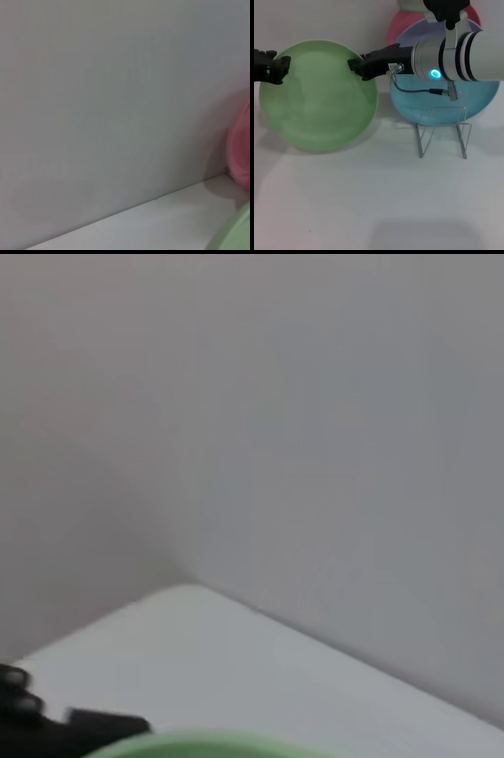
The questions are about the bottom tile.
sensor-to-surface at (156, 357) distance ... 659 mm
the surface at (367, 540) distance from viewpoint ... 582 mm
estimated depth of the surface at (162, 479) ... 725 mm
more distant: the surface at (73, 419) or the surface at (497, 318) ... The surface at (73, 419)
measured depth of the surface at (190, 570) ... 758 mm
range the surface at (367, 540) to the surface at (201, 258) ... 172 mm
